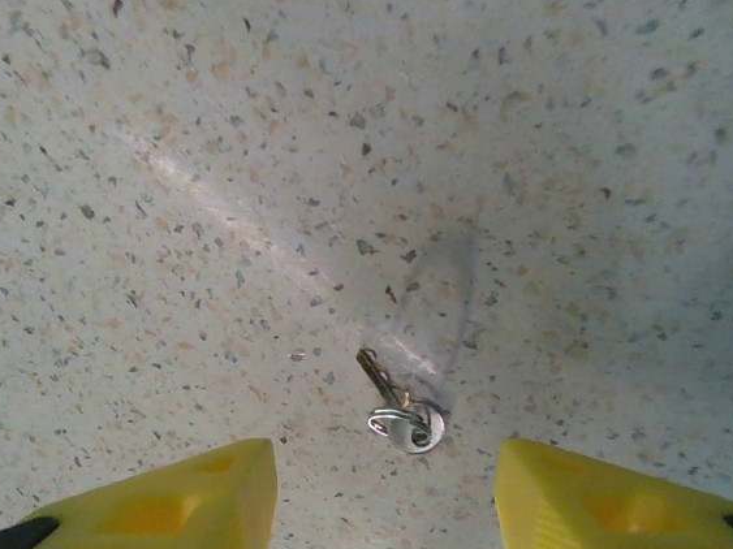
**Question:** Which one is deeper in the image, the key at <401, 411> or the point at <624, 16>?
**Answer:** key at <401, 411>

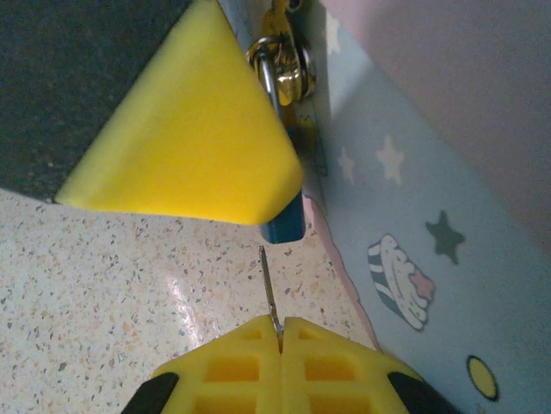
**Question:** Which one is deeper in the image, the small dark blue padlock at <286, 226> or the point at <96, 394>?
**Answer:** point at <96, 394>

